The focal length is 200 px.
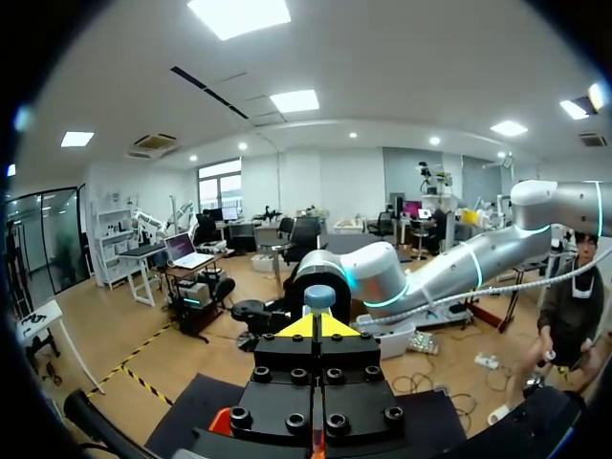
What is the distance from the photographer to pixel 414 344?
4.542 ft

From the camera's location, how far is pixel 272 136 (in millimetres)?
3551

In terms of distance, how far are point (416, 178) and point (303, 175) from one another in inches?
113.26

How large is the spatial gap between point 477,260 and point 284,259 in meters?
2.42

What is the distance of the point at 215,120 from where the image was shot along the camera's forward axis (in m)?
2.49

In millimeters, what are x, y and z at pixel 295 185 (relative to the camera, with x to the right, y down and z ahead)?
(-513, -1294, 4801)

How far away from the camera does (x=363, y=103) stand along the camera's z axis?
96.00 inches

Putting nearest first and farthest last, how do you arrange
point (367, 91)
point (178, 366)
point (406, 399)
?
1. point (406, 399)
2. point (178, 366)
3. point (367, 91)

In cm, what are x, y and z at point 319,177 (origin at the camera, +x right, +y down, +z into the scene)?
(9.0, -148.8, 472.6)

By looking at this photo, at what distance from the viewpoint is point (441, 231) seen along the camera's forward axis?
3700 mm

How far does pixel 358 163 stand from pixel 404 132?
5.146 feet

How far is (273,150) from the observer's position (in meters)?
4.66

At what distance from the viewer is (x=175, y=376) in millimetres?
1033

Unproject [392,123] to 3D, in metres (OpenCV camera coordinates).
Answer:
(1.312, -1.986, 2.907)

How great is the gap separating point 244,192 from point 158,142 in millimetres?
2743

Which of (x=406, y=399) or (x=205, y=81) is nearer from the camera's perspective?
(x=406, y=399)

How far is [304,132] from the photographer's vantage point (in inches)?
137.18

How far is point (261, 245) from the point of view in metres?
2.10

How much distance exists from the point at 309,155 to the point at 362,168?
4.430 ft

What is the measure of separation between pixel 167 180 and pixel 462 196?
798.6cm

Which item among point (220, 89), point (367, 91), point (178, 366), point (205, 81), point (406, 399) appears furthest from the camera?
point (367, 91)

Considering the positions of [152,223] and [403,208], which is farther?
[403,208]

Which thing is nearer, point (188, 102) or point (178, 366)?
point (178, 366)
